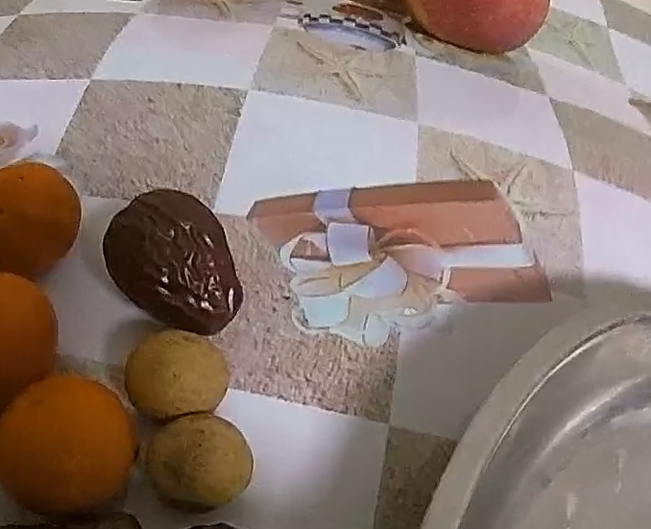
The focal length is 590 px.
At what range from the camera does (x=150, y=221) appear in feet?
0.52

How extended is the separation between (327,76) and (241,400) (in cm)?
14.8

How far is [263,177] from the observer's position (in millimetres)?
207

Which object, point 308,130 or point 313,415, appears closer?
point 313,415

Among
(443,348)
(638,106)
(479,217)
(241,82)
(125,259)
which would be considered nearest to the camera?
(125,259)

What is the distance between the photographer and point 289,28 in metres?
0.27

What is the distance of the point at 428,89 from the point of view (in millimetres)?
250

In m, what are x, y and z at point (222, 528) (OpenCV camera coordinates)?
(-0.021, 0.055, 0.114)

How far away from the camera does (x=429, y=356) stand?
0.18 metres

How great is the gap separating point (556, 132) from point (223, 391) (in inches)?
7.51

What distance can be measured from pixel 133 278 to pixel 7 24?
203mm

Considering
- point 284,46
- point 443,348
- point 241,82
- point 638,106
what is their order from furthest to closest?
point 638,106
point 284,46
point 241,82
point 443,348

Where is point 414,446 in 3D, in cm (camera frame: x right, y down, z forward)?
(2.6, 5.0, 16.0)

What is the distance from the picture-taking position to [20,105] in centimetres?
22.2

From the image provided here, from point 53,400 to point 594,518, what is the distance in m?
0.16

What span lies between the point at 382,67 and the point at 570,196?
97 mm

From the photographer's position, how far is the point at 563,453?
0.526ft

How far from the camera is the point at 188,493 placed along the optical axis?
12.7cm

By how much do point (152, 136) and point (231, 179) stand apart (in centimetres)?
3.7

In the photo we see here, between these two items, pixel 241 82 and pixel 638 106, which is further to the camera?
pixel 638 106

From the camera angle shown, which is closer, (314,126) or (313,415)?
(313,415)

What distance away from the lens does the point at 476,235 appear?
0.670 feet

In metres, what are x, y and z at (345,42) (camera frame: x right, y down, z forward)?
(0.013, -0.106, 0.267)
